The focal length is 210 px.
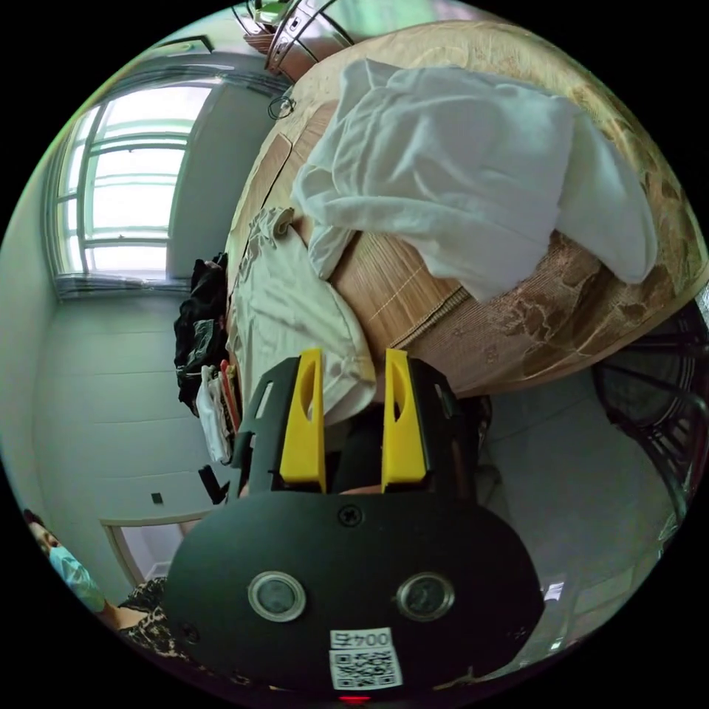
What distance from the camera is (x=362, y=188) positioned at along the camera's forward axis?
9.4 centimetres

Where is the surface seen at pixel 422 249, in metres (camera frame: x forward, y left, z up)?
(0.100, -0.036, 0.060)

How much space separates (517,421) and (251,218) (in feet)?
4.250

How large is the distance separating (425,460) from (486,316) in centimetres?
11.7

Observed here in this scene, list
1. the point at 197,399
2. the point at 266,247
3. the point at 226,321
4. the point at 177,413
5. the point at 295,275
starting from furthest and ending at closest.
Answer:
the point at 177,413, the point at 226,321, the point at 197,399, the point at 266,247, the point at 295,275

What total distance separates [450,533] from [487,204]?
0.118 metres

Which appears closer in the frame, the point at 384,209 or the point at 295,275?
the point at 384,209

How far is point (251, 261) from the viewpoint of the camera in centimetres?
59.3

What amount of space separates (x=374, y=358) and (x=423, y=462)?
0.142 m

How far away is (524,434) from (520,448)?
59 millimetres

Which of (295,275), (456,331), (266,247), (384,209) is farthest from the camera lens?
(266,247)

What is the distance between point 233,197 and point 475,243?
2.353m

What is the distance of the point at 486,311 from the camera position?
0.127m

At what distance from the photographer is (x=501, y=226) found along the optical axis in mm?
65

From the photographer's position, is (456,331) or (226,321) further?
(226,321)

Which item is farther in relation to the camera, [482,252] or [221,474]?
[221,474]

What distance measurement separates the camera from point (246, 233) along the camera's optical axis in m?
0.733

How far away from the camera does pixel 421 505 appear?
1.79 inches

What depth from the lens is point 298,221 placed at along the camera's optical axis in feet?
1.132

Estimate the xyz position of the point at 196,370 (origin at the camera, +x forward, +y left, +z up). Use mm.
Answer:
(1005, 946, -67)

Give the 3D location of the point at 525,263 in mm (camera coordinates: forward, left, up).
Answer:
(72, -80, 45)

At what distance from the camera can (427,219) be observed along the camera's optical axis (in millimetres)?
80

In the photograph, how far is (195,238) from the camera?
1.598 metres
